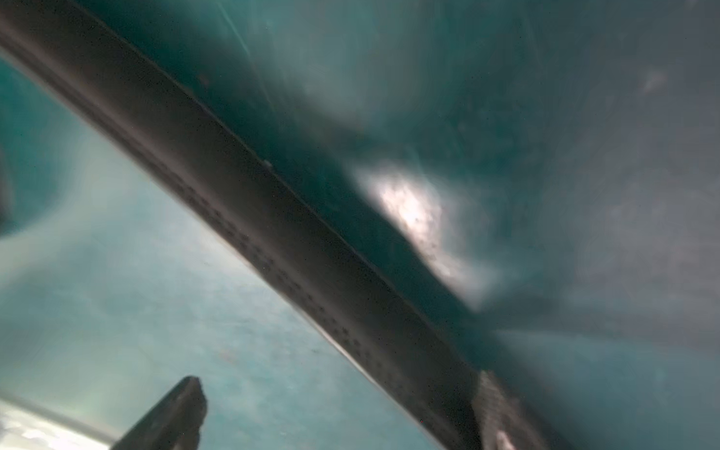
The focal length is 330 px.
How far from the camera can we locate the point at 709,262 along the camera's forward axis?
95 mm

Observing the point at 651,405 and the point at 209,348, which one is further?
the point at 209,348

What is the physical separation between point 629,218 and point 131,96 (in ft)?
0.47

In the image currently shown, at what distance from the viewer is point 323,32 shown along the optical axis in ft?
0.29

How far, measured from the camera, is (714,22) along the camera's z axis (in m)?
0.07

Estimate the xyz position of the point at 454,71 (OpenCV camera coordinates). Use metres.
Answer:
(0.024, -0.037, 0.086)

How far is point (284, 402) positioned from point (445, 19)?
0.548ft

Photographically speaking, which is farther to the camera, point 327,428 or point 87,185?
point 327,428

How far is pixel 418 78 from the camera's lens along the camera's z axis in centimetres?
8.8

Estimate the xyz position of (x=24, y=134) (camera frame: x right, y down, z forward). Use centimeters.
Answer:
(-14.4, -3.6, 12.5)

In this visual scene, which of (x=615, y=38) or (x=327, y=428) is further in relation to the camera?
(x=327, y=428)

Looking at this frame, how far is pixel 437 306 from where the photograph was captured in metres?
0.12

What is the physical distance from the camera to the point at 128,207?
13.2cm

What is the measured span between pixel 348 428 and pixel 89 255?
0.498 feet

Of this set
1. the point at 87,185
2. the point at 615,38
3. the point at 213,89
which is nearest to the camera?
the point at 615,38

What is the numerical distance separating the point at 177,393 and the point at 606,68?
0.13 m

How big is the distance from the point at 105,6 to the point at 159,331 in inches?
5.52

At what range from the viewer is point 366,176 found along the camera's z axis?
4.08 inches

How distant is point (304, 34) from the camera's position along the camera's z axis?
89 millimetres

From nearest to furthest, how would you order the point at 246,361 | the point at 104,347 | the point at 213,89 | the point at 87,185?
the point at 213,89 < the point at 87,185 < the point at 246,361 < the point at 104,347

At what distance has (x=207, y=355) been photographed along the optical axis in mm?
165

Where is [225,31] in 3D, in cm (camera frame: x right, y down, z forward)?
(-4.0, -5.4, 9.2)

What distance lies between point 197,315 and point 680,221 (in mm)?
176
